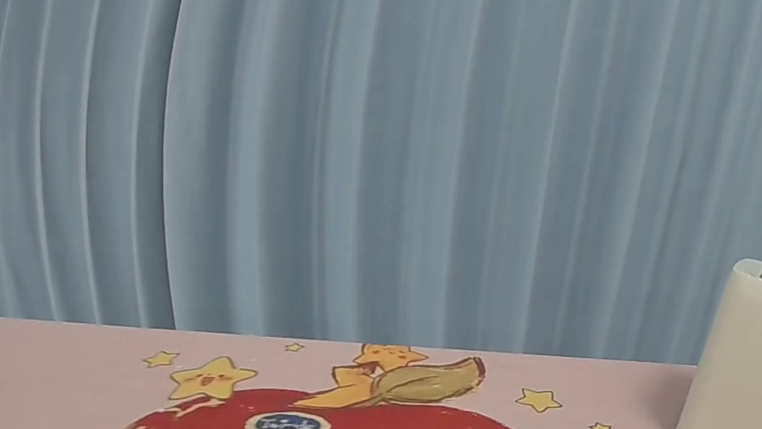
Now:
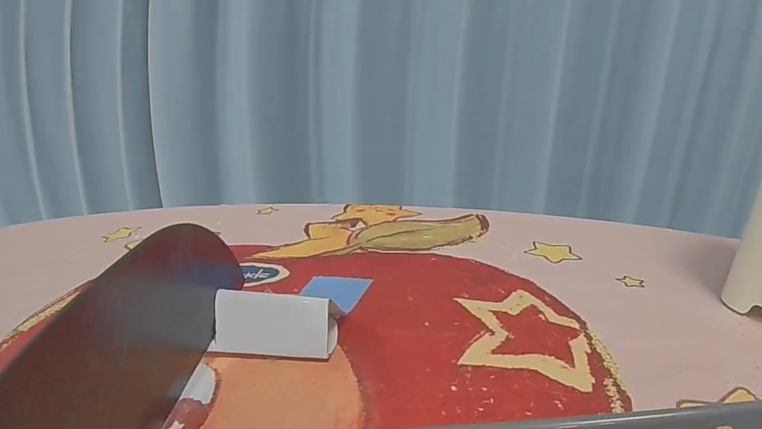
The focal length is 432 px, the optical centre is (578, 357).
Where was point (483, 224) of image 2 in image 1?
[480, 369]
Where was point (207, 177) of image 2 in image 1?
[216, 270]
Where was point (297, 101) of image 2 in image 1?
[302, 205]
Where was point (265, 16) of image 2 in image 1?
[274, 124]
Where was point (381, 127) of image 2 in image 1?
[379, 236]
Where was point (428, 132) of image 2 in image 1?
[423, 242]
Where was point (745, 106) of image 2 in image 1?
[711, 214]
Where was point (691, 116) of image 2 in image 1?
[662, 225]
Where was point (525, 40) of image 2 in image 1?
[513, 160]
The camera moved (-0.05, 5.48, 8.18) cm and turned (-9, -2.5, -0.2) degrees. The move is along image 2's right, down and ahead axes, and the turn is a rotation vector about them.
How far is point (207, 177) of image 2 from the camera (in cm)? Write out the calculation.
Match in image 1: (216, 270)
Lens distortion: too large to triangulate
Depth ≈ 68.5 cm
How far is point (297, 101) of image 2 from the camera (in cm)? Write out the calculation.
Match in image 1: (302, 205)
Lens distortion: too large to triangulate
Depth ≈ 68.0 cm
